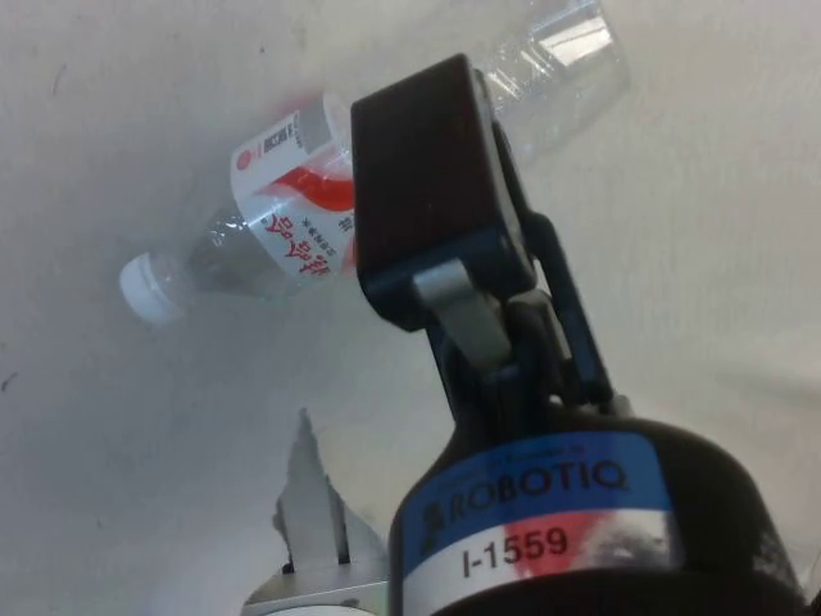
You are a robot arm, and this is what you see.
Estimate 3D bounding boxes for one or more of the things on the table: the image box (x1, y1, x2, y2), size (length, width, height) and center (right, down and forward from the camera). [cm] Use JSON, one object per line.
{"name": "clear plastic bottle", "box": [119, 95, 354, 325], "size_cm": [12.1, 5.1, 6.4], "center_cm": [-7.0, -3.8, 33.3]}

